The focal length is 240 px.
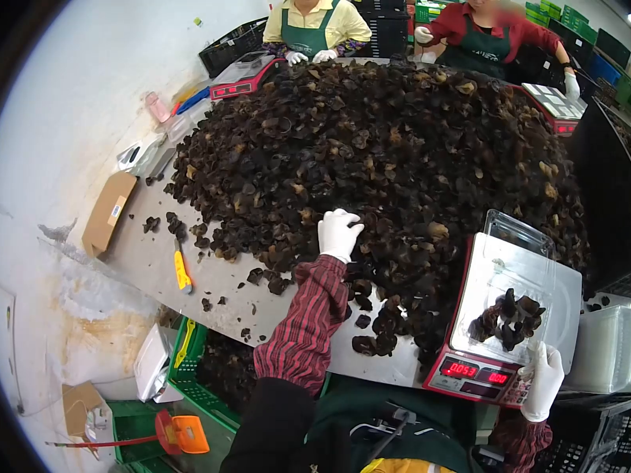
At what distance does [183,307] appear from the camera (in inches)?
23.07

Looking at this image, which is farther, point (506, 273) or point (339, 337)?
point (339, 337)

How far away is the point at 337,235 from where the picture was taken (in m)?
0.446

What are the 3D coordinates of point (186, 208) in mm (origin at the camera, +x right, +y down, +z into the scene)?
(-443, -100, 740)

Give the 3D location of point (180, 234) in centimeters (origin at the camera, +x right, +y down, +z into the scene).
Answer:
(-43.6, -1.0, 68.9)

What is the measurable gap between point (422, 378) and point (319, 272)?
0.301 metres

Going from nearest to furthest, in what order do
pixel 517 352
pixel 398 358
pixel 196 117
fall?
pixel 517 352, pixel 398 358, pixel 196 117

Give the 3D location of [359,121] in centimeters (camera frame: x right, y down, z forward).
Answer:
(9.9, -28.0, 53.5)

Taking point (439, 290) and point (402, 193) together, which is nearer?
point (439, 290)

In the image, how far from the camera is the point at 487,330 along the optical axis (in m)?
0.292

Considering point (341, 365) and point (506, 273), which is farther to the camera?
point (341, 365)

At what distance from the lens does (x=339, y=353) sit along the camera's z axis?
0.453 m

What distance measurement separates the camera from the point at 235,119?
62.4 centimetres

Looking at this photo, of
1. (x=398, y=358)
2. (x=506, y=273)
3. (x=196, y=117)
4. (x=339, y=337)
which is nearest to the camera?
(x=506, y=273)

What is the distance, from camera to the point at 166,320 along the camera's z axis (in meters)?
1.509

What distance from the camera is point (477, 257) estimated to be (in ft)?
1.173

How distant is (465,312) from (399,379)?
190 millimetres

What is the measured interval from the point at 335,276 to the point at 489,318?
0.882ft

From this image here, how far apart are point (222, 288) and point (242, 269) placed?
75 millimetres

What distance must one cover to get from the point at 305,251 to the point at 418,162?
0.328 m

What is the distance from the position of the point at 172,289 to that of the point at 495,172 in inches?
35.93

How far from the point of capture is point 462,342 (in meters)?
0.309

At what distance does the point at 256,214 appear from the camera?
1.949ft
